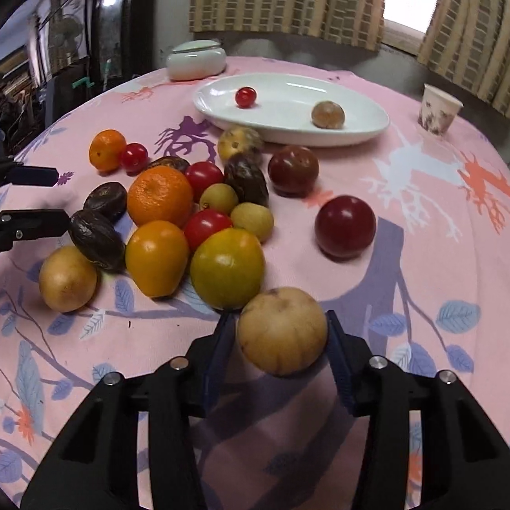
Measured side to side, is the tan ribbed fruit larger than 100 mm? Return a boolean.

false

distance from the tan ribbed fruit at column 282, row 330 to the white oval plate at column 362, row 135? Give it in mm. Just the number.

201

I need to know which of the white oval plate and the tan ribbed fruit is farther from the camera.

white oval plate

